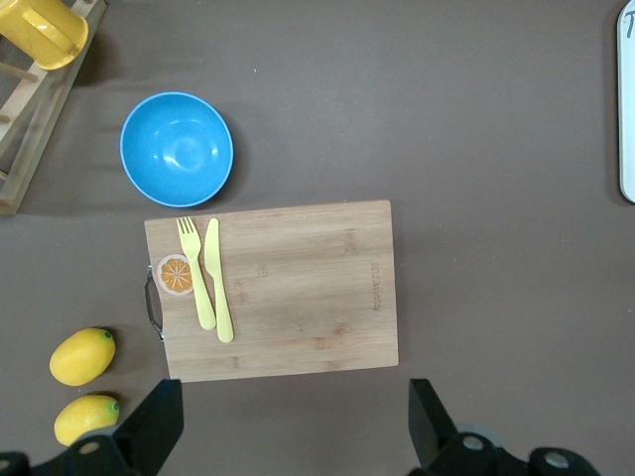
<question>Going 20 centimeters along the direction the fingers point: short of the cutting board near (273,288) still? Return a boolean.</question>
<answer>true</answer>
<question>How much lateral travel brings the tool tip in line with the cutting board near (273,288)?</question>
<answer>left by 5.5 centimeters</answer>
